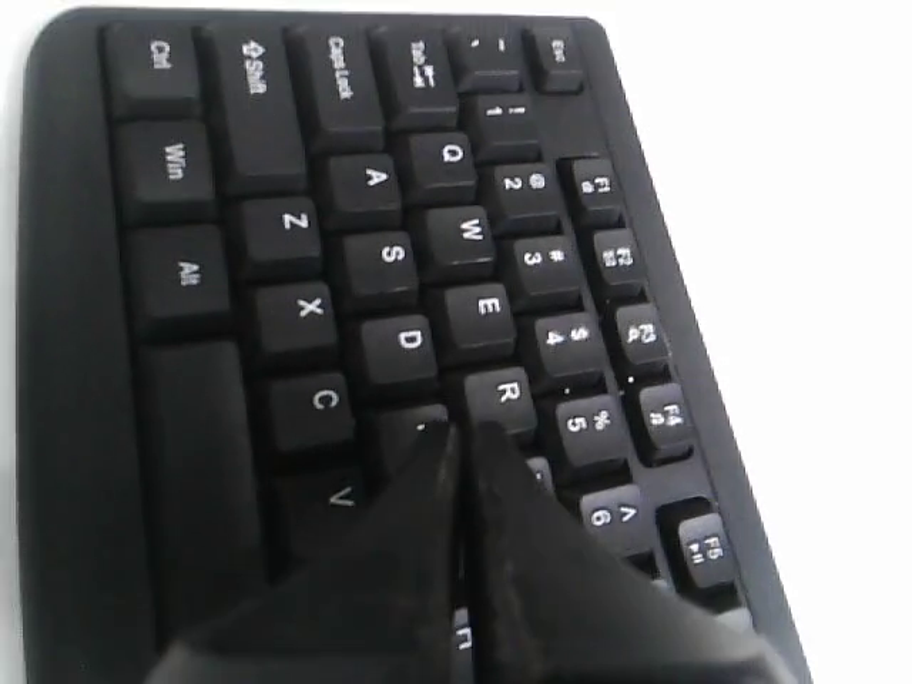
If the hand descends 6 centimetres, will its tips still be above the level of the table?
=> no
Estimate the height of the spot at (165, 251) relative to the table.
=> It's 1.6 centimetres up.
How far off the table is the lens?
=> The camera is at 15.4 centimetres.
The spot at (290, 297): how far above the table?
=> Its height is 1.8 centimetres.
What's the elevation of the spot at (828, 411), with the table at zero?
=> Its height is 0.0 centimetres.
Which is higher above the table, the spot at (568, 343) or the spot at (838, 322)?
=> The spot at (568, 343) is higher.
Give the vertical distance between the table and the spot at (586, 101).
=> Its height is 1.8 centimetres.
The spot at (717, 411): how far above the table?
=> It's 1.9 centimetres up.
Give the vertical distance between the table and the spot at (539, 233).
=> Its height is 1.7 centimetres.
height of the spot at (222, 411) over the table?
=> It's 1.6 centimetres up.
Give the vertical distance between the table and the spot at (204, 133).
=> Its height is 1.6 centimetres.
